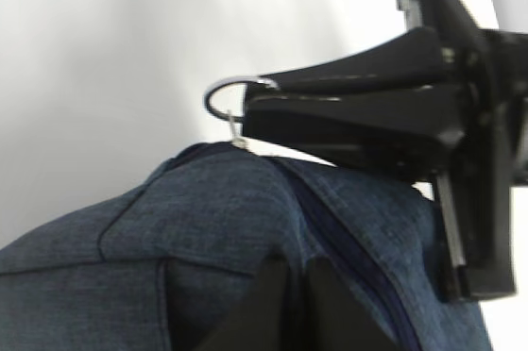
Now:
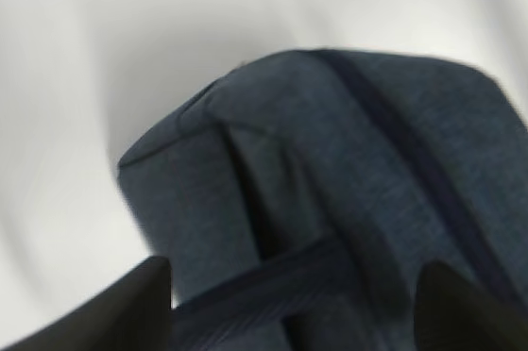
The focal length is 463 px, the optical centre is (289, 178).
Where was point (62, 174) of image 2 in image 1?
out of view
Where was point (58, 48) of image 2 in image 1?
out of view
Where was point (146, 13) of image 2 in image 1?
out of view
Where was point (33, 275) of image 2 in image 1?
out of view
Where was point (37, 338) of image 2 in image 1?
on the gripper
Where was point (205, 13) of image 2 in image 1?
[54, 72]
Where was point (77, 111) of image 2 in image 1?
out of view
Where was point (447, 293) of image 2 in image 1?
on the gripper
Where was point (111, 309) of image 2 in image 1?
on the gripper
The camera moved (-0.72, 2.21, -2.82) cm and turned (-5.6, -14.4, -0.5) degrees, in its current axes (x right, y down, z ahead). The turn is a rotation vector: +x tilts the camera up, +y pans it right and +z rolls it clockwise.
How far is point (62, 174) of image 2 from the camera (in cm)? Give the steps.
Match in image 1: out of view, so can't triangulate
Depth ≈ 29.2 cm
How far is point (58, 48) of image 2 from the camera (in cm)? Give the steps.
Match in image 1: out of view, so can't triangulate
Depth ≈ 28.5 cm
